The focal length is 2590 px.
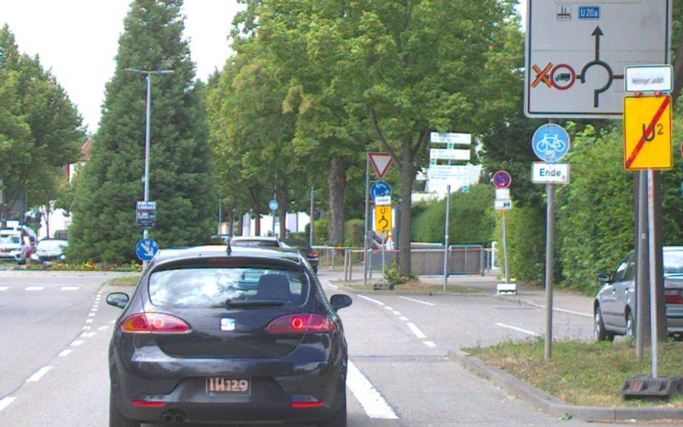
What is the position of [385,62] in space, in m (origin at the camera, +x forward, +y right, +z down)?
(64.37, 1.08, -3.73)

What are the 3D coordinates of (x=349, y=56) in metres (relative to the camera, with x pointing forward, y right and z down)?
(64.18, 0.20, -3.87)

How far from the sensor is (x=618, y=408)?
21566mm

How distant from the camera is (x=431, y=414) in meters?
22.1

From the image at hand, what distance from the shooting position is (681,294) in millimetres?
30011

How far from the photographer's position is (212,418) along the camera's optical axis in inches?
696

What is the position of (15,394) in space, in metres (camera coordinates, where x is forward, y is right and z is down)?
(24.51, -3.10, 1.72)

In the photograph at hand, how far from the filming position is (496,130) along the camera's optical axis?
6917 cm

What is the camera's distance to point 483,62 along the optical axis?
216 feet

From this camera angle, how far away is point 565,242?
218 ft

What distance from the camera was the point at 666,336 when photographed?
2862cm

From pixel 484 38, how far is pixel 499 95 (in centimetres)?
177

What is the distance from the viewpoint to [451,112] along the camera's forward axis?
65555mm
